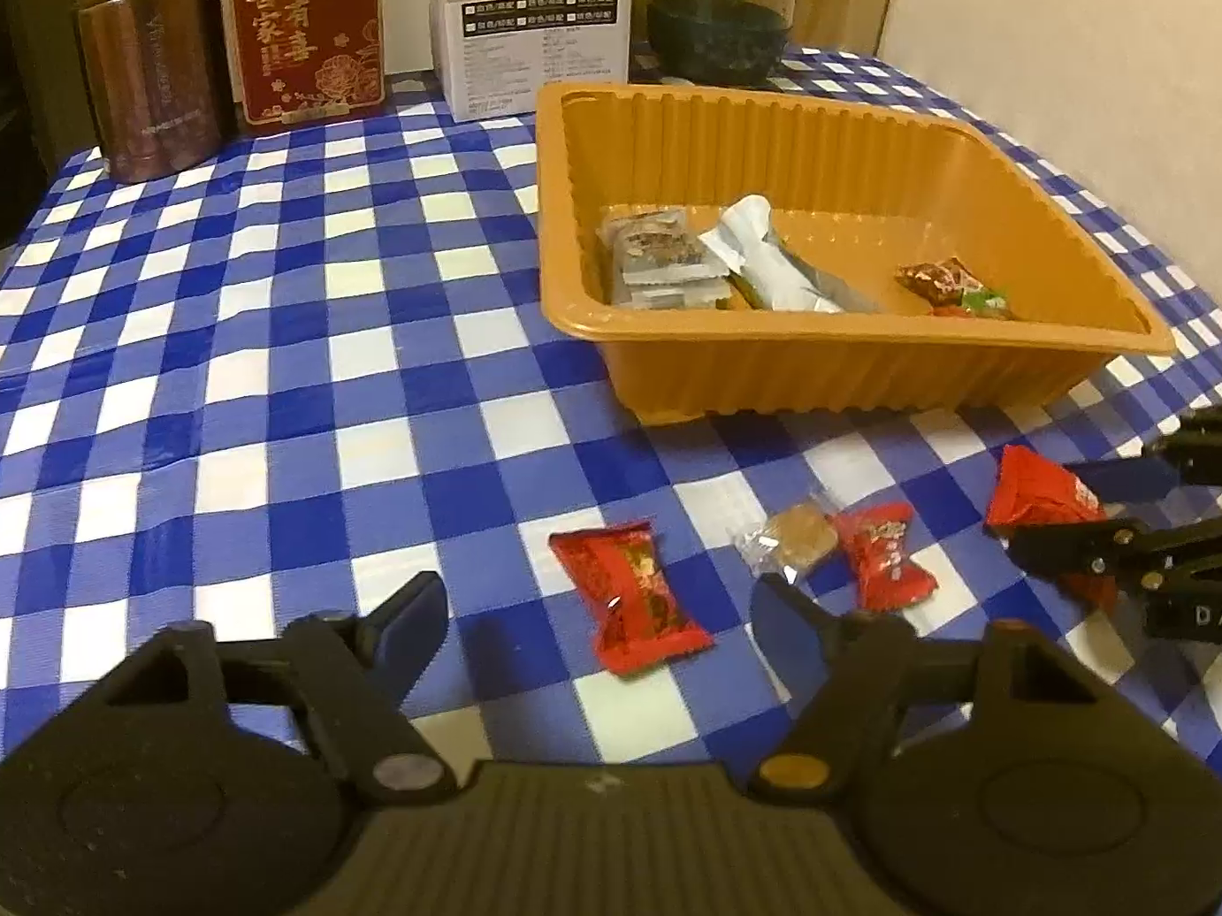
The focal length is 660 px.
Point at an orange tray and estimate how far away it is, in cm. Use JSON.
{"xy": [873, 193], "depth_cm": 35.8}
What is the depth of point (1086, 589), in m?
0.193
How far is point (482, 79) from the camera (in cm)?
41.3
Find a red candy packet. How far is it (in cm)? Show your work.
Location: (612, 564)
Endpoints: (603, 529), (660, 661)
Apparent size = √((660 - 603)² + (661 - 529)²) = 144 px
Physical size ≈ 4.2 cm
Distance = focal length × physical size / apparent size = 660 × 4.2 / 144 = 19.2 cm
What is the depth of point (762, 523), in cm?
21.7
